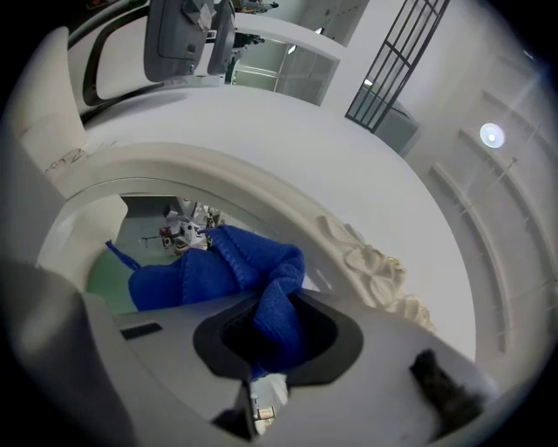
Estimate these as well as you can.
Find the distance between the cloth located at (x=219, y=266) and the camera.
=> 10.1 cm
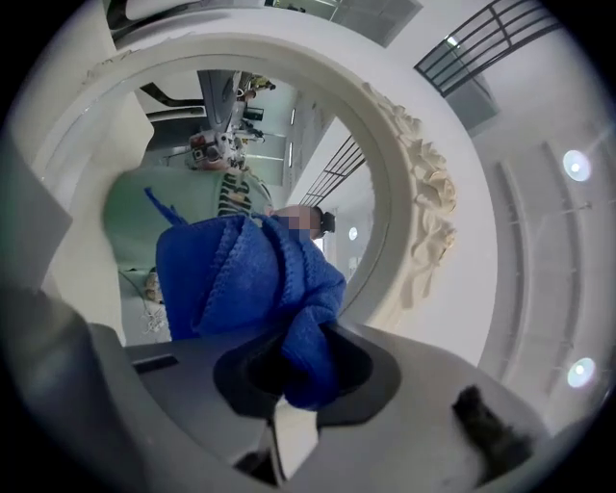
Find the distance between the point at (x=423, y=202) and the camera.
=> 12.8 cm
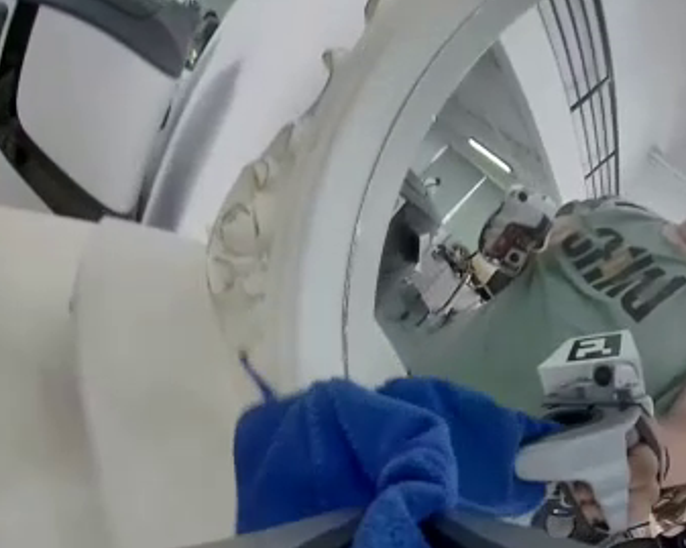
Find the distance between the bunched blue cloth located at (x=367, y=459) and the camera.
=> 9.4 cm
